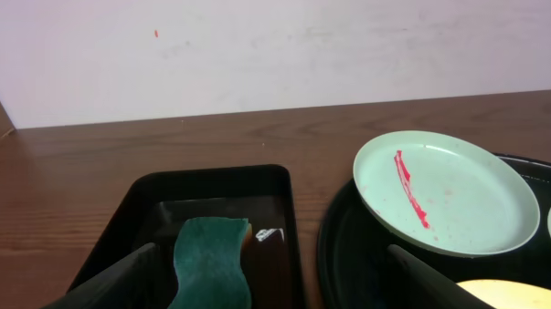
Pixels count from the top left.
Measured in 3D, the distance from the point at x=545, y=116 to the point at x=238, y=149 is 20.7 inches.
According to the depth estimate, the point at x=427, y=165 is 14.4 inches from the camera.
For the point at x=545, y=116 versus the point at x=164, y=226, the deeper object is the point at x=545, y=116.
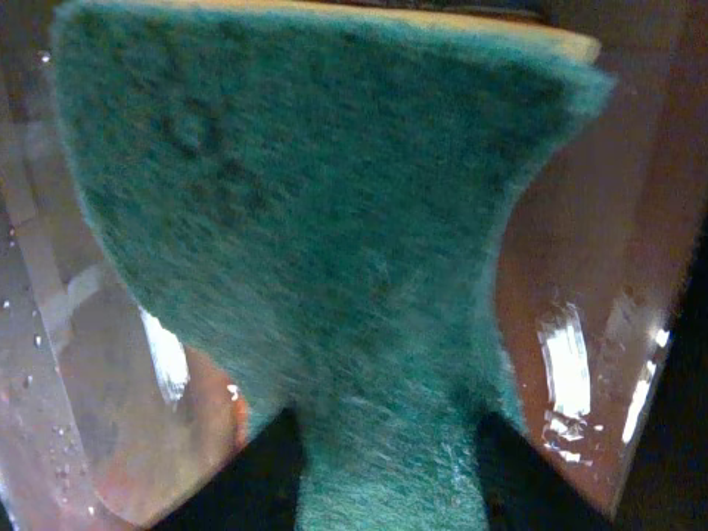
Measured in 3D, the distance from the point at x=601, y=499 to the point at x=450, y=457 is 2.6 inches.
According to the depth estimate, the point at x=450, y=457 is 3.6 inches from the camera.
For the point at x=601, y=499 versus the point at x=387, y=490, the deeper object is the point at x=601, y=499.
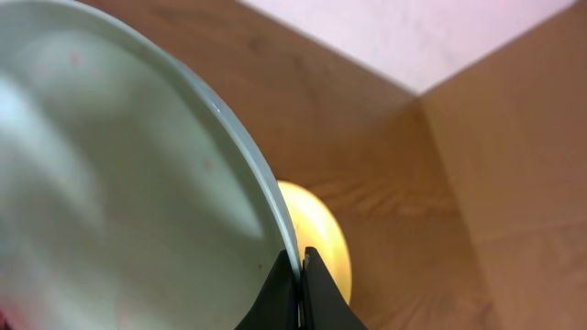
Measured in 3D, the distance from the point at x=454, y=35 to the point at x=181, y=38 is 22.7 inches.
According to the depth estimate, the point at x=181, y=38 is 15.2 inches from the camera.
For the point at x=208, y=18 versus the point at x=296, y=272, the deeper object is the point at x=208, y=18.
